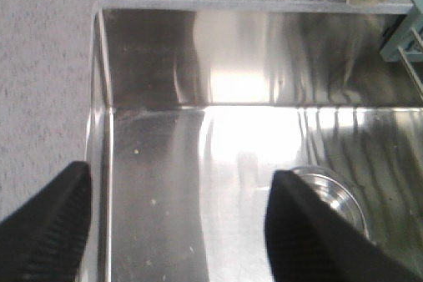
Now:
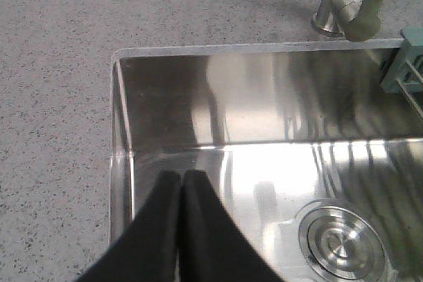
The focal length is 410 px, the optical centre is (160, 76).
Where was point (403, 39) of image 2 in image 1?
[412, 5]
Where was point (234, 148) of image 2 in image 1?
[216, 110]
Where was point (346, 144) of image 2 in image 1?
[333, 111]
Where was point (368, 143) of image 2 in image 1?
[355, 110]
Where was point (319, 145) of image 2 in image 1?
[305, 110]
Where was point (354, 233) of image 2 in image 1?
[336, 203]
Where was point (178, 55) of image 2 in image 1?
[167, 9]
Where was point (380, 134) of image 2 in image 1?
[368, 102]
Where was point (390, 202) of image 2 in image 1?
[371, 171]
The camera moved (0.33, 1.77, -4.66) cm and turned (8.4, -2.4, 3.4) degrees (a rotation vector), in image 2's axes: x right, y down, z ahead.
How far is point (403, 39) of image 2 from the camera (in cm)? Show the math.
In image 1: (412, 5)
Lens distortion: small
Without the rotation = (412, 5) rotated by (-8.4, 2.4, -3.4) degrees = (429, 49)
Disparity in x = 429 - 403 = 26 px
Pixels from centre = 429 - 160 = 269 px
Depth = (focal length · move right - pixels from centre · move ahead) / disparity = (410 · 0.33 - 269 · (-4.66)) / 26 = (135.3 - (-1253.54)) / 26 = 1388.84 / 26 = 53.4 cm
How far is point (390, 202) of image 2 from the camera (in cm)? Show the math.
In image 1: (371, 171)
Lens distortion: small
Without the rotation = (371, 171) rotated by (-8.4, 2.4, -3.4) degrees = (411, 226)
Disparity in y = 226 - 202 = 24 px
Pixels from centre = 226 - 76 = 150 px
Depth = (focal length · move down - pixels from centre · move ahead) / disparity = (410 · 1.77 - 150 · (-4.66)) / 24 = (725.7 - (-699)) / 24 = 1424.7 / 24 = 59.4 cm
